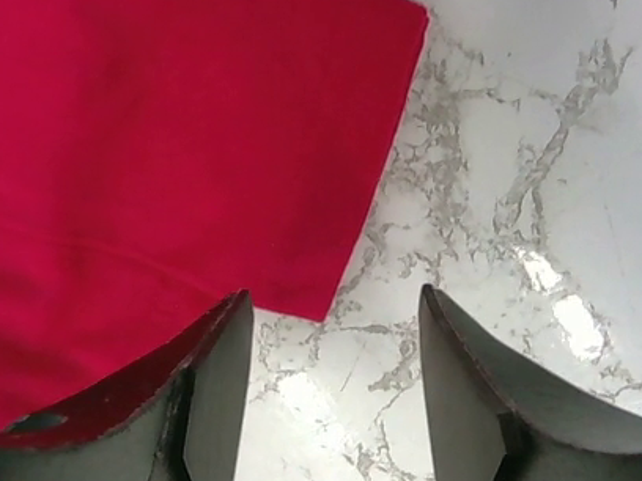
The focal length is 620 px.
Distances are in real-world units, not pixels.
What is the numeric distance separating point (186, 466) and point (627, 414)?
0.196ft

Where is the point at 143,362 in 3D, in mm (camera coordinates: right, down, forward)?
(-29, 20, 101)

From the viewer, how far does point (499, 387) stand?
87mm

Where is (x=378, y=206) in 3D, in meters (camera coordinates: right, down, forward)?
(0.017, -0.010, 0.177)

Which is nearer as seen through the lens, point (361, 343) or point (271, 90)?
point (271, 90)

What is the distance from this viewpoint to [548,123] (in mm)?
169

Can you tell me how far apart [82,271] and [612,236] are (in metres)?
0.154

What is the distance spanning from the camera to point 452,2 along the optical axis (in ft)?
0.534

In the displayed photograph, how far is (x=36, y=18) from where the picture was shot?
0.162 metres

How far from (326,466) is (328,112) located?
112 millimetres

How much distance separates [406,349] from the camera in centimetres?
18.8

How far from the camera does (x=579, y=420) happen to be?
0.242 feet

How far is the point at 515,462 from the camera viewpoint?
6.9 cm

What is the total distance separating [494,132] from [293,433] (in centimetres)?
11.1

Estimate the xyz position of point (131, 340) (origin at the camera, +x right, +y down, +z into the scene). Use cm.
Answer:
(-5.6, 3.0, 18.5)

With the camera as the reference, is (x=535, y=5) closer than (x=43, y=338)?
Yes

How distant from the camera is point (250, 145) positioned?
0.552 feet

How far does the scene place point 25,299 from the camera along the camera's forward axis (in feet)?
0.593

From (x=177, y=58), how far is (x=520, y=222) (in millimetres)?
106

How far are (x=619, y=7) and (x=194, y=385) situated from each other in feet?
0.481

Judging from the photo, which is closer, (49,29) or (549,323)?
(49,29)
